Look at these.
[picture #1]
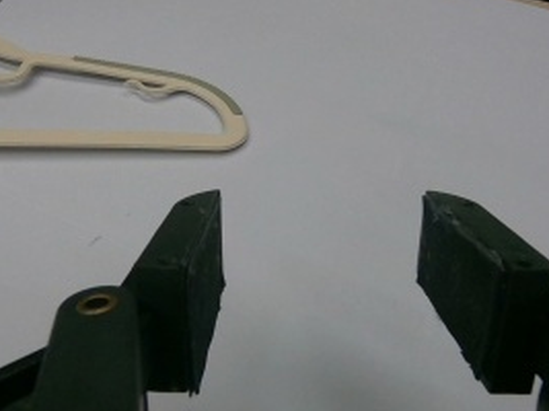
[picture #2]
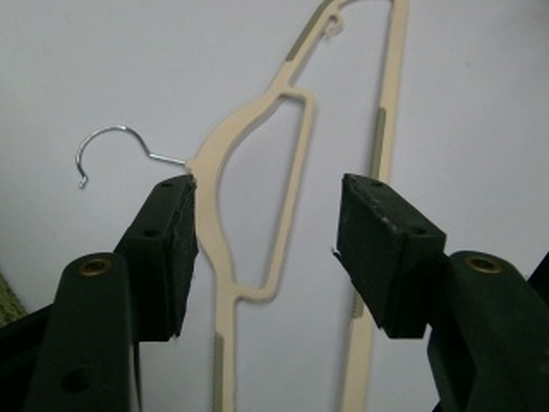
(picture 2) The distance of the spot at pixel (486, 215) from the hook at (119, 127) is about 0.26 metres.
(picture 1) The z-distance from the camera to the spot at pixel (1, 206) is 0.21 metres.
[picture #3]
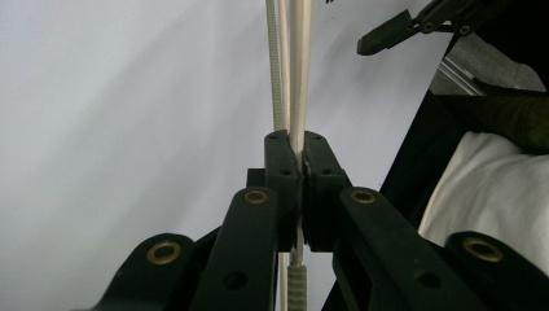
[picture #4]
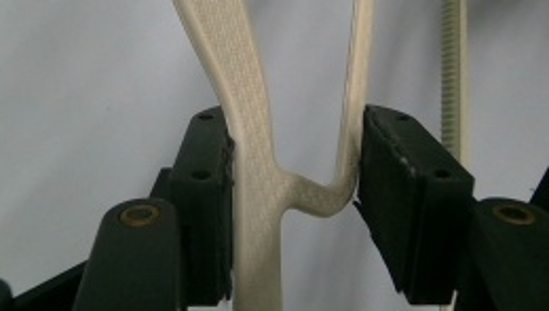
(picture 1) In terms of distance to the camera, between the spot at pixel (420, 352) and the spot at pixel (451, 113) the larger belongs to the spot at pixel (451, 113).
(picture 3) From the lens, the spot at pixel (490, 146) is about 0.34 metres away.
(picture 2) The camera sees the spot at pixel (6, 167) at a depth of 0.24 metres.
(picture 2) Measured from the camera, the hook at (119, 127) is 0.26 metres away.
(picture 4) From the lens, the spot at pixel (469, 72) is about 0.20 metres away.
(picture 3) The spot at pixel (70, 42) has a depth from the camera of 0.21 metres.
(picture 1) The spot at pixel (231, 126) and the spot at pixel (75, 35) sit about 0.16 metres from each other.
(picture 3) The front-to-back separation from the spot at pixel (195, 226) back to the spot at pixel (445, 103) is 0.21 metres.
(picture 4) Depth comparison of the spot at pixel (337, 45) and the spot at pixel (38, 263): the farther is the spot at pixel (337, 45).
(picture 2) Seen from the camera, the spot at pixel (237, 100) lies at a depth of 0.27 metres.
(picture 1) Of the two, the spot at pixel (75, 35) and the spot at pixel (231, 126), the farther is the spot at pixel (75, 35).
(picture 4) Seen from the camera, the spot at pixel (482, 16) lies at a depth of 0.21 metres.
